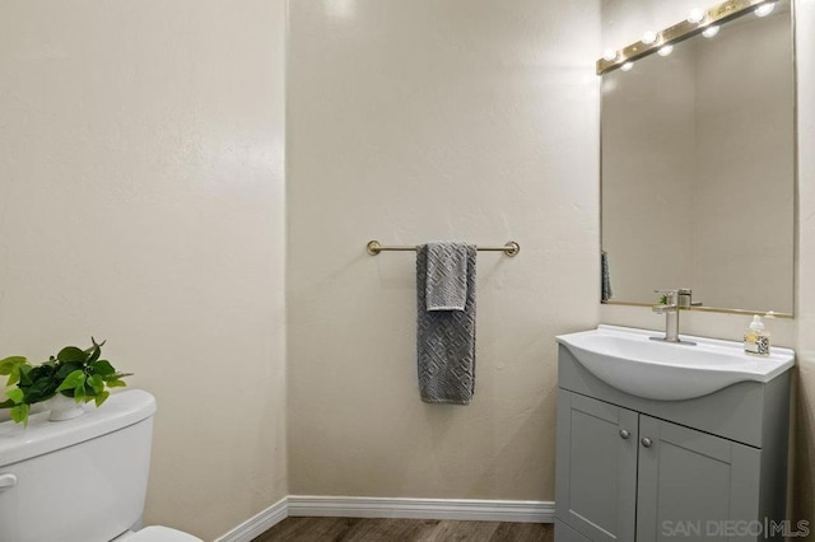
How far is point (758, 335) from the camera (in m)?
1.214
